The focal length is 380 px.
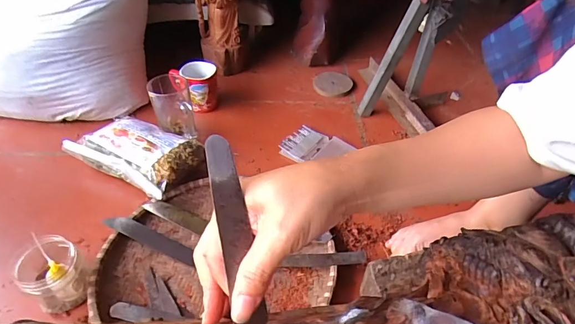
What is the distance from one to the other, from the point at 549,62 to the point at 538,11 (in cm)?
5.5

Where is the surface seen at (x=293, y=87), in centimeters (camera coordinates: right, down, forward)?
(1.7, -19.1, 96.4)

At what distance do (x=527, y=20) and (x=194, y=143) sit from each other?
548 mm

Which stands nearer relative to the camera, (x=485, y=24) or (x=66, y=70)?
(x=66, y=70)

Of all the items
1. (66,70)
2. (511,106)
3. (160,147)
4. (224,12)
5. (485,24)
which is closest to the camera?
(511,106)

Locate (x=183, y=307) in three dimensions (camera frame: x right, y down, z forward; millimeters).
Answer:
(-143, 200, 537)

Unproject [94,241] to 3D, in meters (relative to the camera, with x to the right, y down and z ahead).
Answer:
(-0.308, 0.127, 0.627)

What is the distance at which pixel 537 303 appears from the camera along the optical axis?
256 millimetres

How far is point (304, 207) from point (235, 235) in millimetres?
49

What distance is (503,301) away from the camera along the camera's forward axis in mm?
297

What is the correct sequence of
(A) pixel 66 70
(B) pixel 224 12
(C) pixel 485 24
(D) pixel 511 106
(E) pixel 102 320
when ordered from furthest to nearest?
(C) pixel 485 24, (B) pixel 224 12, (A) pixel 66 70, (E) pixel 102 320, (D) pixel 511 106

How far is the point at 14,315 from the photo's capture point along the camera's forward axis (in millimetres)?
542

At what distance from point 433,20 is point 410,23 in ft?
0.137

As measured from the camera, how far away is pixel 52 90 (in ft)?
2.611

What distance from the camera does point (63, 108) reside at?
2.692 feet

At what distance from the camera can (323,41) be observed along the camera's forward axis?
0.989 meters

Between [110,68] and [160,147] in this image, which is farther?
[110,68]

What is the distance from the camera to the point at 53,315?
53.2cm

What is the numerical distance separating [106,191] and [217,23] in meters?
0.476

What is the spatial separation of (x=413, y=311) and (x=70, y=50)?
2.624 ft

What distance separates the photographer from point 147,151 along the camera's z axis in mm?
674

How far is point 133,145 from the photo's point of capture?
0.688m

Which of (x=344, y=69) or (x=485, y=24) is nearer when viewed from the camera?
(x=344, y=69)
